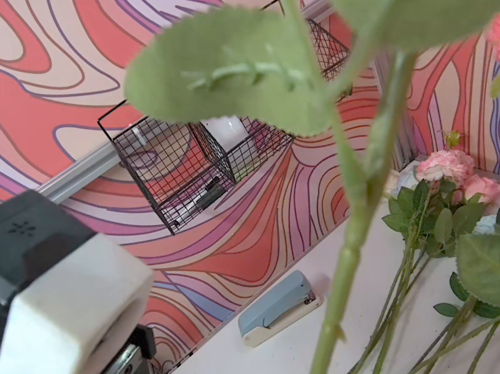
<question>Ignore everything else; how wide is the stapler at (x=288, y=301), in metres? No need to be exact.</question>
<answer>0.07 m</answer>
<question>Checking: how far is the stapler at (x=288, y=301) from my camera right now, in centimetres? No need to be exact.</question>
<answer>62 cm</answer>
